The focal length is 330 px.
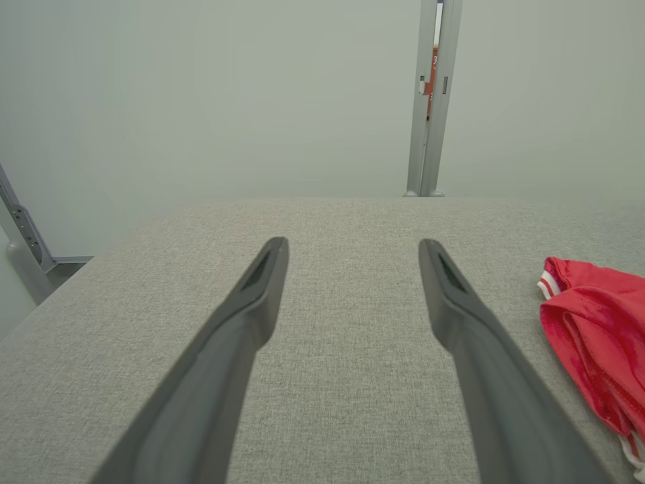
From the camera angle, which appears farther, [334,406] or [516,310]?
[516,310]

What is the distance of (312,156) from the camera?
76.2 cm

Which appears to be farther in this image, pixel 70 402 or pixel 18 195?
pixel 18 195

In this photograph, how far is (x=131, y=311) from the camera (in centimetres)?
29.7

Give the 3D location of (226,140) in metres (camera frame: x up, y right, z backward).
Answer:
(0.232, -0.216, -0.753)

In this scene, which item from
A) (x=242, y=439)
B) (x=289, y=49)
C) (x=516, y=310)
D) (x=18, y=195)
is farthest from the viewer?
(x=18, y=195)

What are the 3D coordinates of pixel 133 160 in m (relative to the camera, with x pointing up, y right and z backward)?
(0.192, -0.445, -0.787)

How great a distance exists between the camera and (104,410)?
0.219 m

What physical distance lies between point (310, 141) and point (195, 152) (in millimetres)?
268

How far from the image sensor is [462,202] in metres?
0.437

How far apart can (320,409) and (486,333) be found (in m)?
0.166

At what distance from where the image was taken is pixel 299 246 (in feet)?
1.173

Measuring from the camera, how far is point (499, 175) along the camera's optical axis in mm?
757

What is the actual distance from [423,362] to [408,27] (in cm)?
65.1

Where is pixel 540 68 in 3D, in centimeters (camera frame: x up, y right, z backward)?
(36.4, 45.8, -63.2)

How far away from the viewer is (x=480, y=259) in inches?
12.39

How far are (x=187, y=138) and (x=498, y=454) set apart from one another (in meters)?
0.821

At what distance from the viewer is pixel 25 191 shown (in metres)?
0.838

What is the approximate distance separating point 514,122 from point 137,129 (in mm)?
851

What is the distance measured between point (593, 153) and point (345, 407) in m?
0.869

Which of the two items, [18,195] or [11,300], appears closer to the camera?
[11,300]

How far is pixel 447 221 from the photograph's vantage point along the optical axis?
38.7cm

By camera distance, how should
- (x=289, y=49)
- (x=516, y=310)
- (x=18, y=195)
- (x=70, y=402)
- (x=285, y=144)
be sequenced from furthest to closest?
1. (x=18, y=195)
2. (x=285, y=144)
3. (x=289, y=49)
4. (x=516, y=310)
5. (x=70, y=402)
